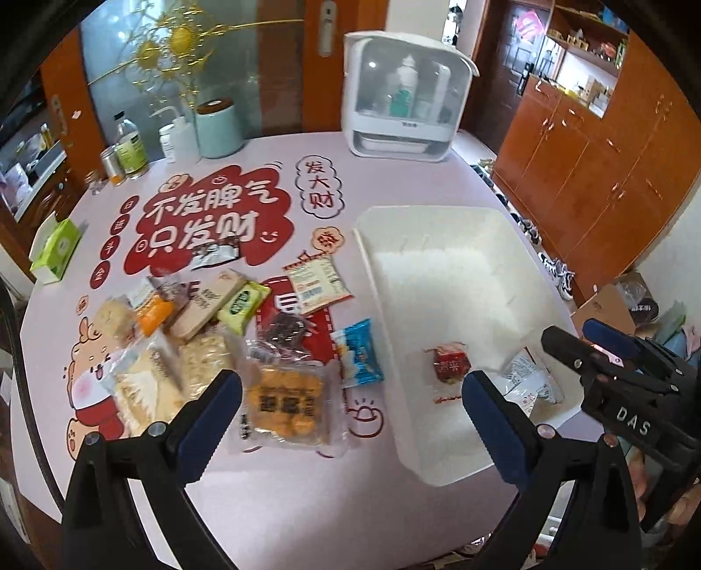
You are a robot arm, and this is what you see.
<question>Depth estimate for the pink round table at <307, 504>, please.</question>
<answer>21.7 centimeters.</answer>
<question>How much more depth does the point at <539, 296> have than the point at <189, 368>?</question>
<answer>5.6 centimeters.</answer>
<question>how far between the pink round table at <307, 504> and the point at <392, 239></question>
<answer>35.1 centimeters.</answer>
